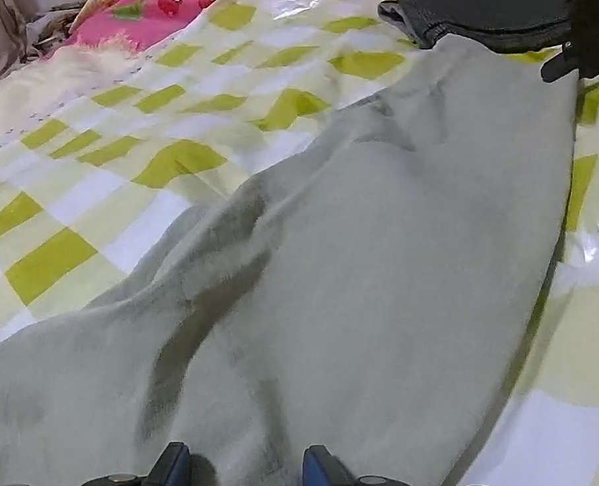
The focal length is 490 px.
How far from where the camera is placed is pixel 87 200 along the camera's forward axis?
0.336 metres

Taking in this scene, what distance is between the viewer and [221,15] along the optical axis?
68.8cm

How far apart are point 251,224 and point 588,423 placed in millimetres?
162

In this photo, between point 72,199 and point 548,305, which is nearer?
point 548,305

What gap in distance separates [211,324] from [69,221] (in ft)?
0.627

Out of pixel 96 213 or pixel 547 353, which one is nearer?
pixel 547 353

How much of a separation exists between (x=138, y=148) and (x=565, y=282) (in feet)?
1.090

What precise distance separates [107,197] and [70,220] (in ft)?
0.102

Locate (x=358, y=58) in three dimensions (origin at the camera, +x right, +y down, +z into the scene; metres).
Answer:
(0.060, -0.181, 0.454)

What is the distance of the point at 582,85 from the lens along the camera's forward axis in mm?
313

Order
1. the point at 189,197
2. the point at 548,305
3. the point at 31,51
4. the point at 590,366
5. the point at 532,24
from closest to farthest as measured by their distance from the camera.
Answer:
the point at 590,366 < the point at 548,305 < the point at 189,197 < the point at 532,24 < the point at 31,51

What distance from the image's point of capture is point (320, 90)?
403mm

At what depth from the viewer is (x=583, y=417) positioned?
0.130 meters

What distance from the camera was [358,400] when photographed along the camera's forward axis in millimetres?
155

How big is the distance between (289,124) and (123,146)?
0.155m

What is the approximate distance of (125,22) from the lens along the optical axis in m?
0.812

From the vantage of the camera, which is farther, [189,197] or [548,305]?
[189,197]

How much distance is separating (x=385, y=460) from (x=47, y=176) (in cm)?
38.9

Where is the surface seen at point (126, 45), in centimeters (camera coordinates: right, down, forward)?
(-27.3, -34.3, 73.8)

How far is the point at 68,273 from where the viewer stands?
266 mm

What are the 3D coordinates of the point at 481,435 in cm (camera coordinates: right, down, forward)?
(5.9, 5.8, 13.9)

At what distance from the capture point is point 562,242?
20.1cm

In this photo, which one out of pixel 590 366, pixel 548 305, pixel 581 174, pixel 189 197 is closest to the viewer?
pixel 590 366
